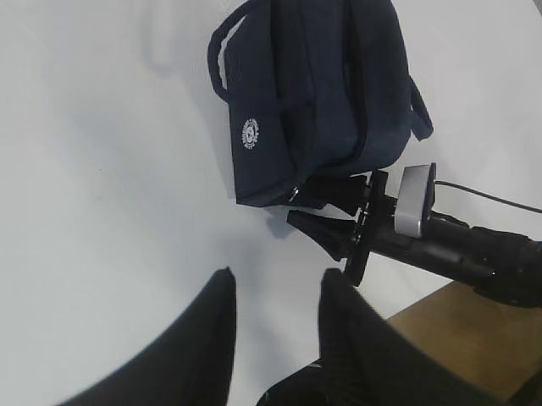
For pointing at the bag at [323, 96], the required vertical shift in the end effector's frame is up.
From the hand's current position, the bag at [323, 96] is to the right.
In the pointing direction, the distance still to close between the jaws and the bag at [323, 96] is 21.0 centimetres.
